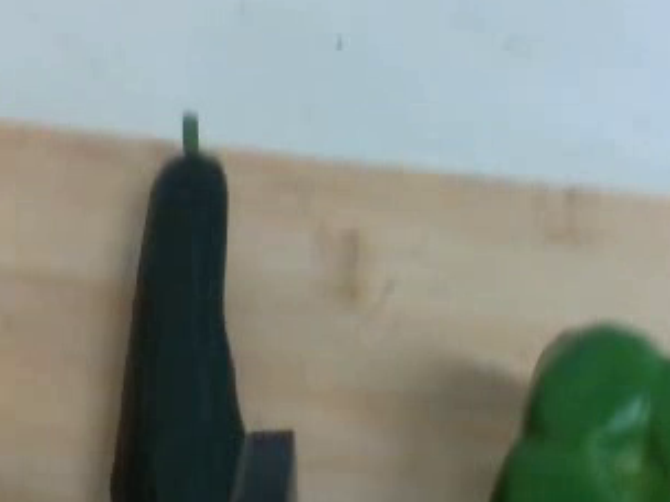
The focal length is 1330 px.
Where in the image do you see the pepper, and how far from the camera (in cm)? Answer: (x=644, y=492), 27.2 cm
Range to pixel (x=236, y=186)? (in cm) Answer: roughly 37.9 cm
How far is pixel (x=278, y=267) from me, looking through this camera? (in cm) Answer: roughly 36.9 cm
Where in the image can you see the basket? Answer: basket not visible
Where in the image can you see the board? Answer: (x=391, y=293)
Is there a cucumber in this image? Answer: yes
